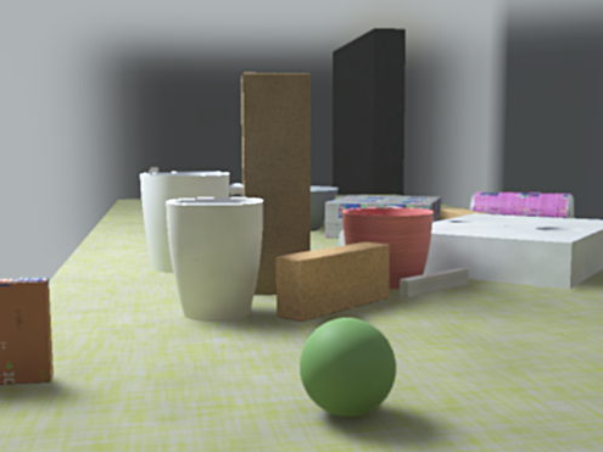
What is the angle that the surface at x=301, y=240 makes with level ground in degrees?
90

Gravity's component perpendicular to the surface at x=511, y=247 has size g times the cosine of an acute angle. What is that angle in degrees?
90

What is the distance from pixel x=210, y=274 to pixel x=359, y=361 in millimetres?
203

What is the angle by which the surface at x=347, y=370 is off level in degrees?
77

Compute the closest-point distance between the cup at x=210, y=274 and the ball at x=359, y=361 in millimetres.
159

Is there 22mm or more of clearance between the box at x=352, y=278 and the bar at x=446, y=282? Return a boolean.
False

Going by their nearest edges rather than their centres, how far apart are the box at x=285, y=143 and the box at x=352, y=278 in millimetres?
33

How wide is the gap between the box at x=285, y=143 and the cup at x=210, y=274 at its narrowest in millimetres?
29

